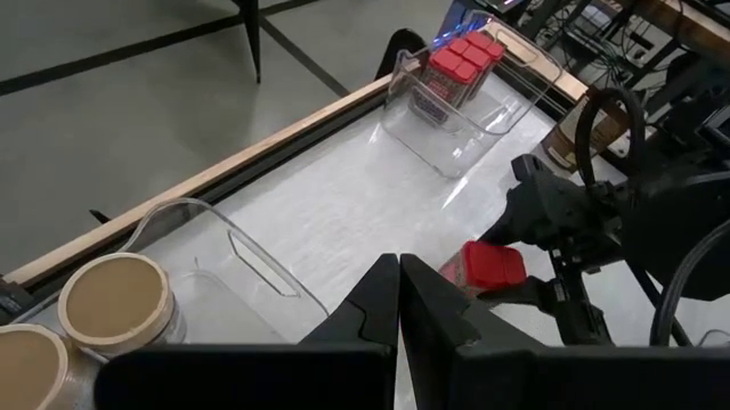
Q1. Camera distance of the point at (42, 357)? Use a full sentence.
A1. Seen from the camera, the point at (42, 357) lies at a depth of 20.5 centimetres.

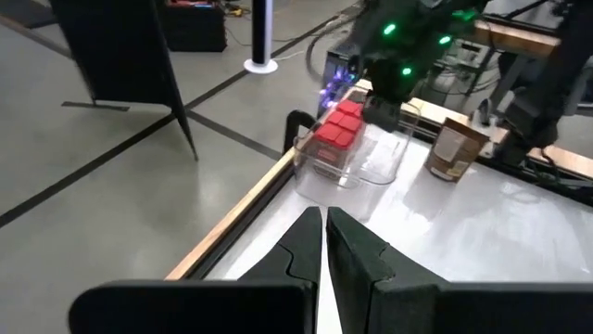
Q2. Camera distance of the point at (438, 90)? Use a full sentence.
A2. Seen from the camera, the point at (438, 90) lies at a depth of 235.2 centimetres.

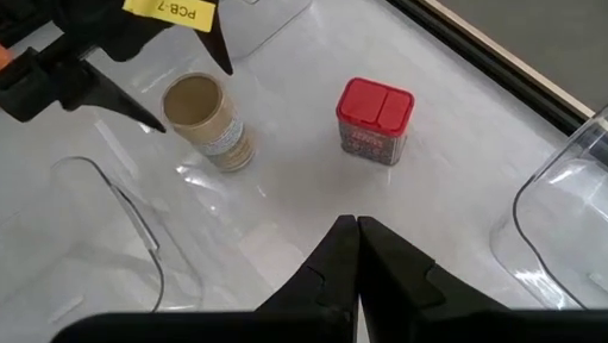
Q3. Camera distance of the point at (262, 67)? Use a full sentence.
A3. Seen from the camera, the point at (262, 67) lies at a depth of 48.8 centimetres.

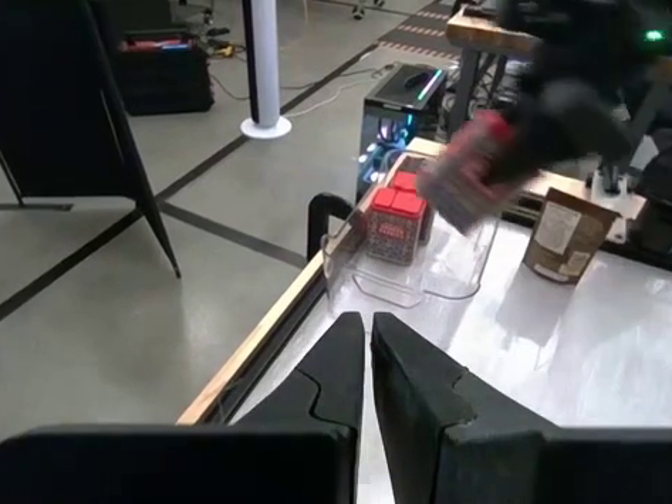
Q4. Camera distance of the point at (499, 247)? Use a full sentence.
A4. Seen from the camera, the point at (499, 247) lies at a depth of 64.9 centimetres.

